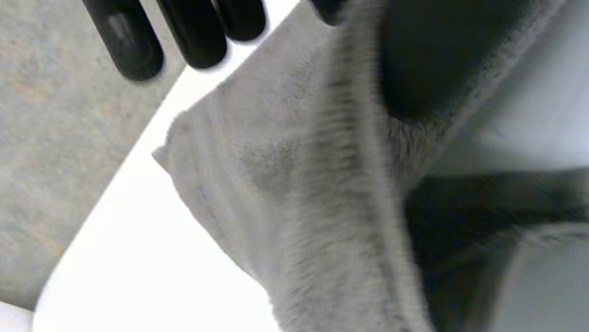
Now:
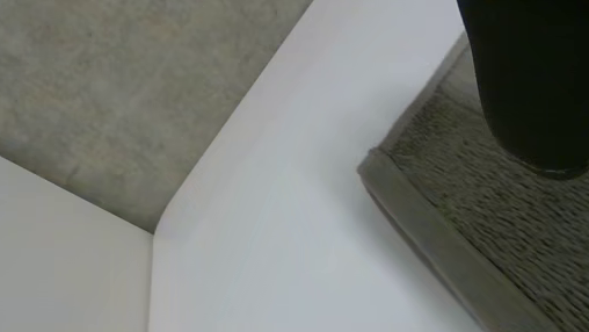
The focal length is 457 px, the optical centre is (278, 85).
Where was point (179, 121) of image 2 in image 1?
[58, 186]
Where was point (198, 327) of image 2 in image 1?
out of view
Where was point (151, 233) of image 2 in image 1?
[31, 311]
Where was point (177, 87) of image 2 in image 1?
[55, 151]
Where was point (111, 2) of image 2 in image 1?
out of view
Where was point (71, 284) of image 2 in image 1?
out of view
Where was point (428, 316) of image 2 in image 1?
out of view
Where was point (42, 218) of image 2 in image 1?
out of view
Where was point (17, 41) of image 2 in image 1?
out of view
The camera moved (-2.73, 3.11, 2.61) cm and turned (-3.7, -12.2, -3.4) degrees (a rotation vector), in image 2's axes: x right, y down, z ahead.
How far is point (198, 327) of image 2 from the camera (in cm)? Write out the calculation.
Same point in image 1: out of view, so can't triangulate
Estimated depth ≈ 39.7 cm
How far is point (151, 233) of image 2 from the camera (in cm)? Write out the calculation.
Same point in image 1: (31, 311)
Lens distortion: small
With the camera's turn undone = (31, 311) rotated by (3.7, 12.2, 3.4) degrees = (140, 248)
Disparity in y = 248 − 233 = 15 px
Pixels from centre = 248 − 85 = 163 px
Depth = (focal length × move down − pixels from centre × move ahead) ÷ disparity = (457 × 3.11 − 163 × 2.61) ÷ 15 = (1421.27 − 425.43) ÷ 15 = 995.84 ÷ 15 = 66.4 cm
